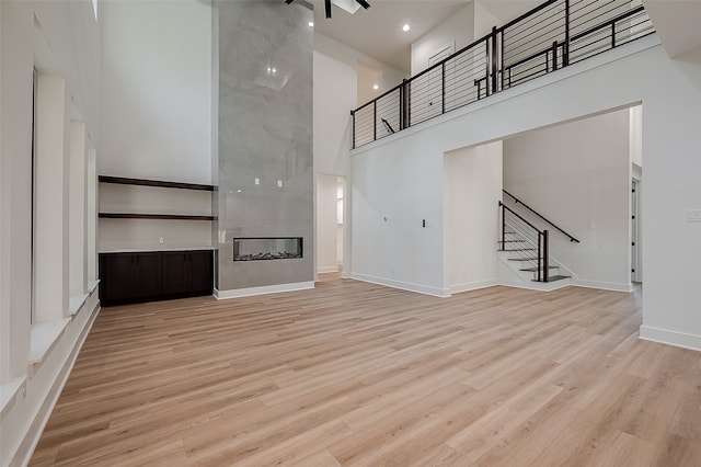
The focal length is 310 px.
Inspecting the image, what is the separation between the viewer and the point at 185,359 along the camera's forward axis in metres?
2.77

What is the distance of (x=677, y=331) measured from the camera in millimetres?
3027

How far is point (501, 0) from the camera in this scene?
6277 millimetres

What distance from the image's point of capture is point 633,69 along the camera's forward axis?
328cm

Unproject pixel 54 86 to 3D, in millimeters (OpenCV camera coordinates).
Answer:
(-2278, -1133, 2375)

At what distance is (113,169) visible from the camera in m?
5.21

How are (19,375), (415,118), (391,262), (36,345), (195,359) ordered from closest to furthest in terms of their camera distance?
(19,375) → (36,345) → (195,359) → (391,262) → (415,118)

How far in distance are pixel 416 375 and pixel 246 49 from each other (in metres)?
6.08

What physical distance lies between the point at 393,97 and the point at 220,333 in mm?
8060

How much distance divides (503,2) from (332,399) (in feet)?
26.0

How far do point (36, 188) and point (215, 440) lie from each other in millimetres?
2242

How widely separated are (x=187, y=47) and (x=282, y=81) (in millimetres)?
1817

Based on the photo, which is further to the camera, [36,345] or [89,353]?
[89,353]

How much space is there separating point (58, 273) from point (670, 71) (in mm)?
5753

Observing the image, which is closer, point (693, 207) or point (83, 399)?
point (83, 399)

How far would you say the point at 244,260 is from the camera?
564 cm

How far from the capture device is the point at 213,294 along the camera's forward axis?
18.5 ft

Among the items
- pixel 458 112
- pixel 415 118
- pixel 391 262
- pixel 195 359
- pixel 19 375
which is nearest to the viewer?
pixel 19 375

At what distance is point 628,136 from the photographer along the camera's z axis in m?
5.91

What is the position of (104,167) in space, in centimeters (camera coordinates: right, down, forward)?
(-410, -110, 514)

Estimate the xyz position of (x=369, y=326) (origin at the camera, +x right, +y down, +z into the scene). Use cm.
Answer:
(23, 112, 374)

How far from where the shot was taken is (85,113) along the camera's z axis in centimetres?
348

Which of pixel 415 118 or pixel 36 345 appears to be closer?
pixel 36 345
